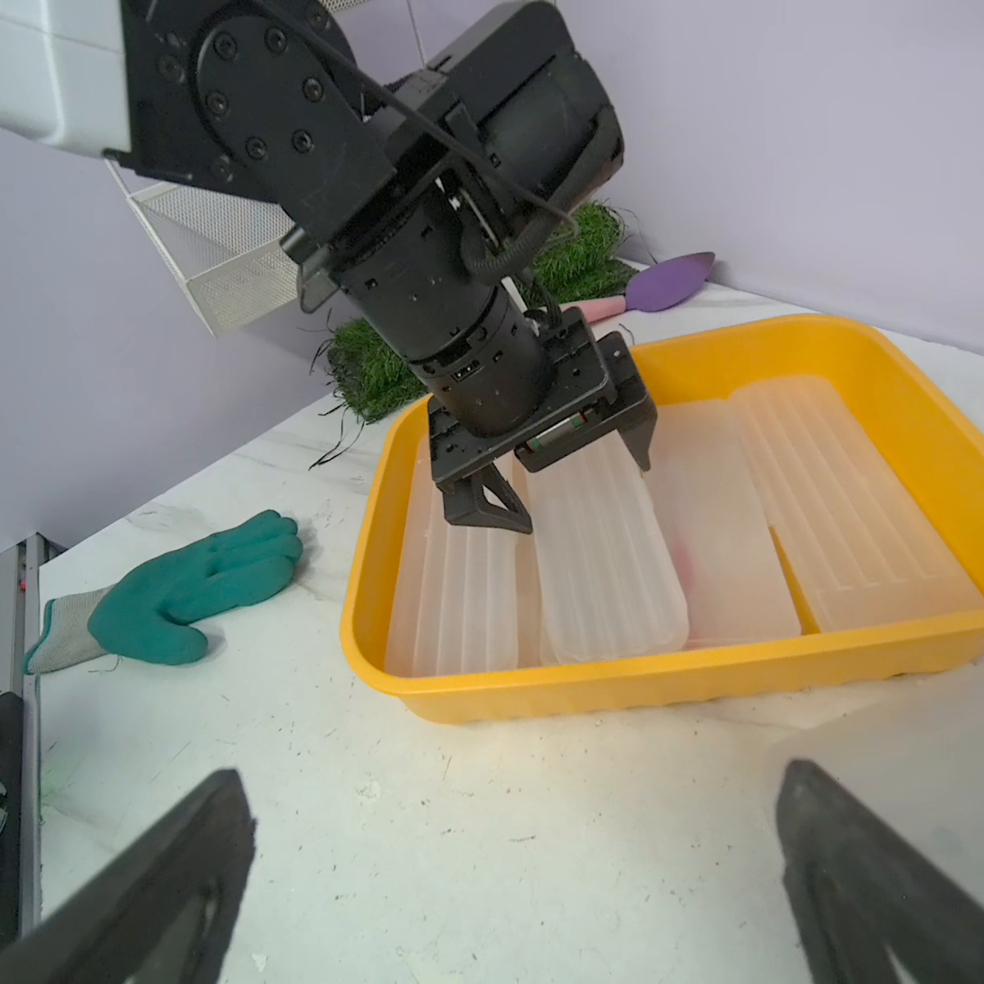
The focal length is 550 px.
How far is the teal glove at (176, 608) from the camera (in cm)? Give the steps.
Actual span ~ 22.8 cm
Opposite edges: (27, 671), (300, 556)
Span in pixels = sqrt((300 - 27)**2 + (671 - 556)**2) = 296 px
Distance = focal length * actual span / span in pixels = 550 * 22.8 / 296 = 42.4 cm
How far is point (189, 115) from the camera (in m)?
0.179
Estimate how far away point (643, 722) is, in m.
0.304
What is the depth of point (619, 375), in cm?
29.3
